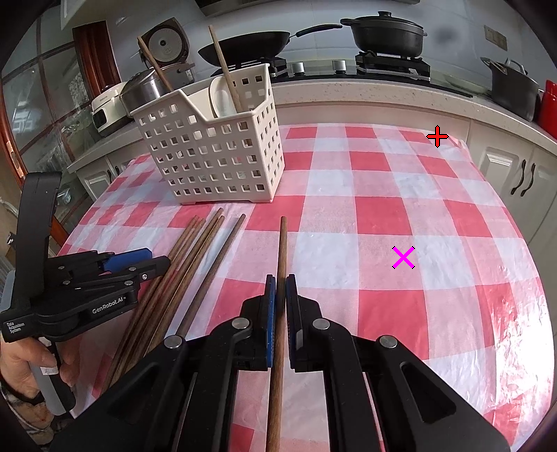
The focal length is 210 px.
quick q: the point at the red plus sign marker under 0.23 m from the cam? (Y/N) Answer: N
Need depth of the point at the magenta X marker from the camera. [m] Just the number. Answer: 0.166
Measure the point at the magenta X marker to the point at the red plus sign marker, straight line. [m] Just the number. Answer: 0.348
